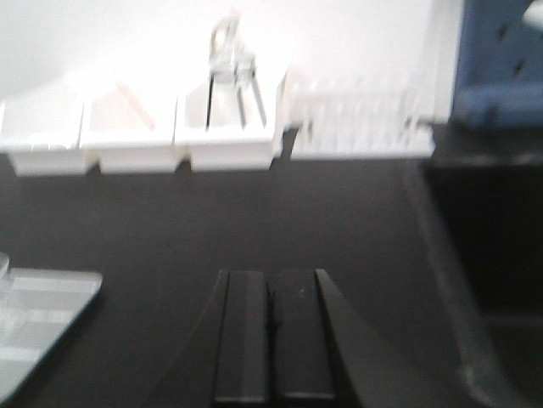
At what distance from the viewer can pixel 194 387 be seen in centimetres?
7.0

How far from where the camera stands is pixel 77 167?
717 millimetres

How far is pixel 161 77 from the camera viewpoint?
2.773 feet

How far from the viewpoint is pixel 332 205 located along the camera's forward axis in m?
0.540

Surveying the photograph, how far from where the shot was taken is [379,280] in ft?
1.312

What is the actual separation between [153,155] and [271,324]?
0.626 m

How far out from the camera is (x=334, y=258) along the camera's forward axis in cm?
43.6

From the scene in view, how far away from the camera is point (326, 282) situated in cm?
10.7

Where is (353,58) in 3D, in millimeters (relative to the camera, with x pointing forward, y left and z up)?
(775, -151, 243)

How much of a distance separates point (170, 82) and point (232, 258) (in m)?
0.511

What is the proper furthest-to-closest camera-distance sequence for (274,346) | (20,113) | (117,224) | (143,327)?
(20,113) > (117,224) > (143,327) > (274,346)

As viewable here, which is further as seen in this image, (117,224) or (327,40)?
(327,40)

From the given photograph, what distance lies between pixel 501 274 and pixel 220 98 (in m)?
0.541

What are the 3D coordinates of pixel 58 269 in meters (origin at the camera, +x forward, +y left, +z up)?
(0.462, 0.232, -0.087)

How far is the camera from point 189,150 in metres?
0.665

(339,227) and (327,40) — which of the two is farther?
(327,40)

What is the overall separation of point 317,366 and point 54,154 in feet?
2.386

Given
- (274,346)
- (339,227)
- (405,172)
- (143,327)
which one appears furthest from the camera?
(405,172)

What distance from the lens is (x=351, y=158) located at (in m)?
0.668

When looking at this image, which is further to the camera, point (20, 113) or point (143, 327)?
point (20, 113)

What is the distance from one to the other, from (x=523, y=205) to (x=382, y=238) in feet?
0.974

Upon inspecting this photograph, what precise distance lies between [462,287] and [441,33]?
0.516 metres

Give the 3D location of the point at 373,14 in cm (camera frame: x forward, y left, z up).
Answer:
(73.6, -17.9, 30.5)
